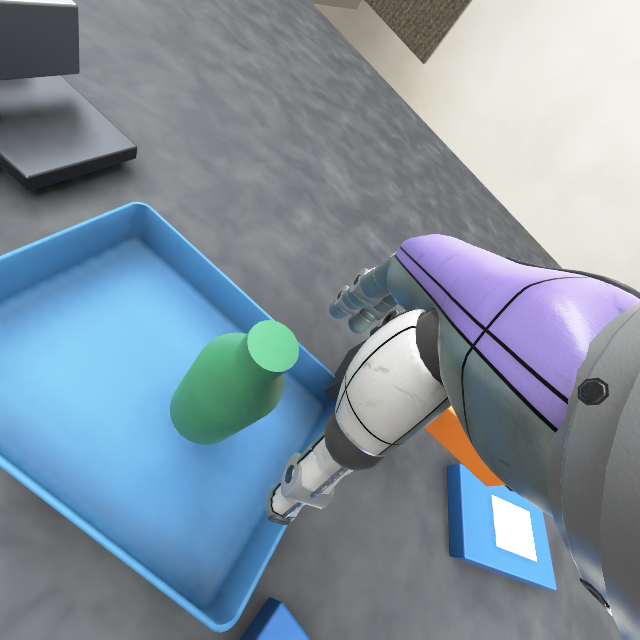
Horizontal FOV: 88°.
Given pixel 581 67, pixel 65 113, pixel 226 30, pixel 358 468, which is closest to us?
pixel 358 468

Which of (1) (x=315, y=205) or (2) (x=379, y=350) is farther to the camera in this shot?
(1) (x=315, y=205)

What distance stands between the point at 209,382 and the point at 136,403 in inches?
4.39

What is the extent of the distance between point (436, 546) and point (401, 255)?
29.3 cm

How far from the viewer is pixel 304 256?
1.234 ft

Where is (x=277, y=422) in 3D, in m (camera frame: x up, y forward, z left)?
(-0.082, 0.263, 0.034)

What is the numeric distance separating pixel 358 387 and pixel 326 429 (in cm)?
2.7

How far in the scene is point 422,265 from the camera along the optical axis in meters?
0.106

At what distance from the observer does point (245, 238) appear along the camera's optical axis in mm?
342

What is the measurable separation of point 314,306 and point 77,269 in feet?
0.668

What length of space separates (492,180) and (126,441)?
1794mm

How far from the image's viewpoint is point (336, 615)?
228 mm

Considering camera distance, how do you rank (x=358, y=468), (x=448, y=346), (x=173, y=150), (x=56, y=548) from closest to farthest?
(x=448, y=346)
(x=358, y=468)
(x=56, y=548)
(x=173, y=150)

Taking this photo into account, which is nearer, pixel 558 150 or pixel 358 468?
pixel 358 468

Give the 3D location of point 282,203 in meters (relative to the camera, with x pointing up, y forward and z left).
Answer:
(0.141, 0.398, 0.045)

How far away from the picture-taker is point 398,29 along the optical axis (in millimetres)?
1089

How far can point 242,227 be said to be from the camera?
34.6 centimetres

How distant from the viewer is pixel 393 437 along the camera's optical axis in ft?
0.318

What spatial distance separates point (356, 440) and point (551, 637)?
402 millimetres

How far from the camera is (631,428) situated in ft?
0.124

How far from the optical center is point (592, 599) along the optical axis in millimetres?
369

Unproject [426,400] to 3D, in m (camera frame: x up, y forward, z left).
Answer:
(-0.021, 0.088, -0.028)

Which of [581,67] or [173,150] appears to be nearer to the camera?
[173,150]
